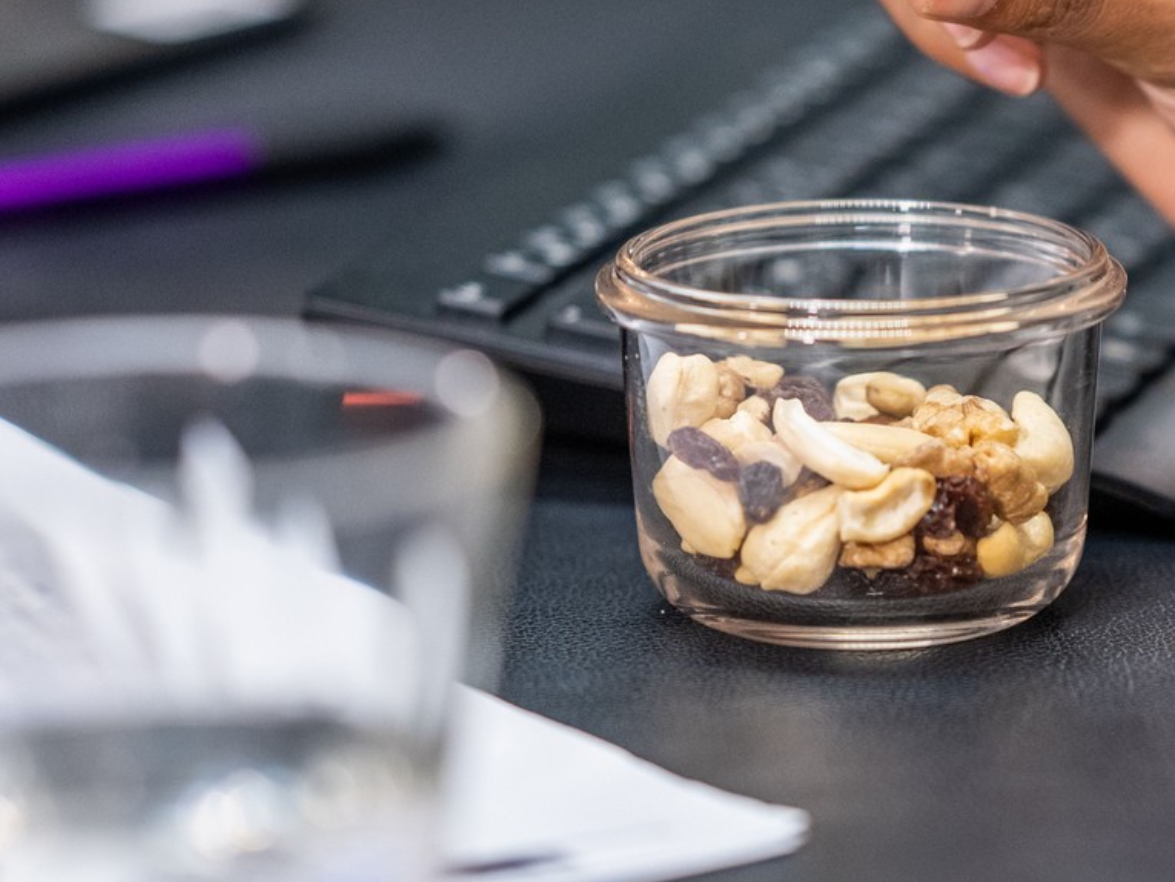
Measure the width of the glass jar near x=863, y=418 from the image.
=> It's about 7.4 cm across.
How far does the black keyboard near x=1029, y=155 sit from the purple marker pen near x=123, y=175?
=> Around 19.0 cm, point to point.
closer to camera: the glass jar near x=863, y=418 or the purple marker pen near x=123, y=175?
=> Should be the glass jar.
